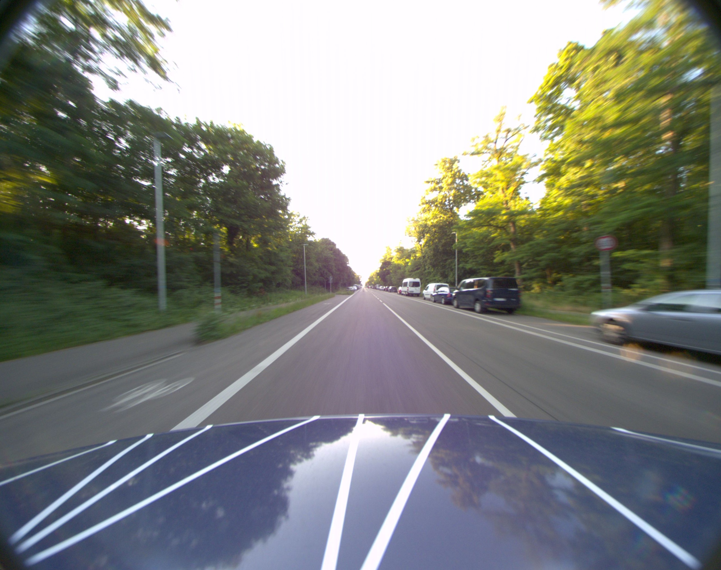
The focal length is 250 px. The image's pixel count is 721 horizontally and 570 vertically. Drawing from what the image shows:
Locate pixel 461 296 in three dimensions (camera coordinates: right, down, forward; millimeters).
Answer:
(6274, 568, 15910)

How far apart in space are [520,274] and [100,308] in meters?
28.3

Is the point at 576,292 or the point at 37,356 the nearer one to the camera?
the point at 37,356

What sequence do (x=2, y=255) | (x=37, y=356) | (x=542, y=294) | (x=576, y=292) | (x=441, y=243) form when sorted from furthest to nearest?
(x=441, y=243) > (x=542, y=294) > (x=576, y=292) > (x=2, y=255) > (x=37, y=356)

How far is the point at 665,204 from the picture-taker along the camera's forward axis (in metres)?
11.2

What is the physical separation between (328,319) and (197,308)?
25.7ft

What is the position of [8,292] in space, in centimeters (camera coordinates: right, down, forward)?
(-1082, 14, 775)

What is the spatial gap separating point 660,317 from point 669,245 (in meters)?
10.4

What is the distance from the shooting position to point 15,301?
7538 millimetres

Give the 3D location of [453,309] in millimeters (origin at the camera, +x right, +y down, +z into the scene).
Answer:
(6202, 1470, 17166)

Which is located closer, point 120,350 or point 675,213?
point 120,350

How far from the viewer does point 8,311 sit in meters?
6.94

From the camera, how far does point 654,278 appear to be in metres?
12.0

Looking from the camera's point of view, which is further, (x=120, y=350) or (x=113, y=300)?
(x=113, y=300)

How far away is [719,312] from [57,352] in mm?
14896

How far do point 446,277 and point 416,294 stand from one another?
17.6 feet

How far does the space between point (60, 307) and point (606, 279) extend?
26.0 meters

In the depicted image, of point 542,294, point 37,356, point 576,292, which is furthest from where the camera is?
point 542,294

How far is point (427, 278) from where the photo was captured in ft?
172

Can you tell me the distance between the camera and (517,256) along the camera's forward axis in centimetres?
2325

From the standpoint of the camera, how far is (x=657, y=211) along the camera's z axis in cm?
1055

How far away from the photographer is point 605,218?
13810 millimetres

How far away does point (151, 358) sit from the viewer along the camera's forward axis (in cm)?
650
